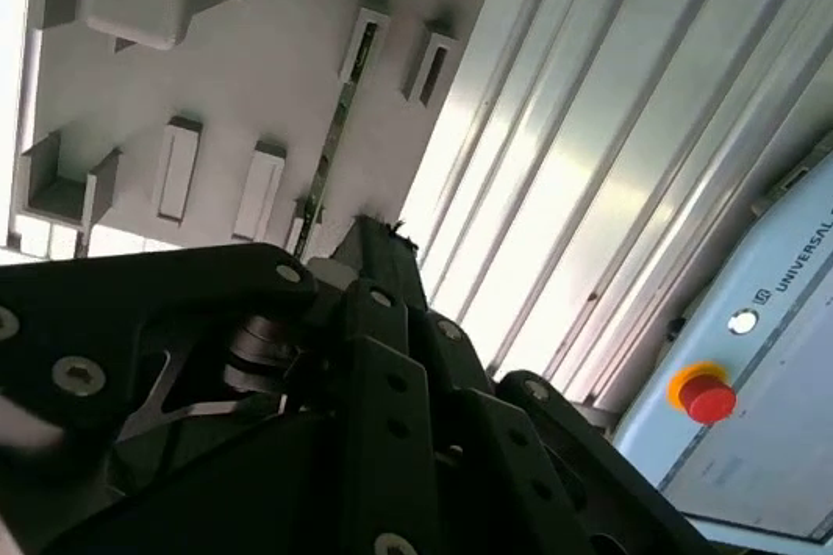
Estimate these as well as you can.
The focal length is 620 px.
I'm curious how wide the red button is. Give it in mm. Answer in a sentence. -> The real-world width of the red button is close to 31 mm.
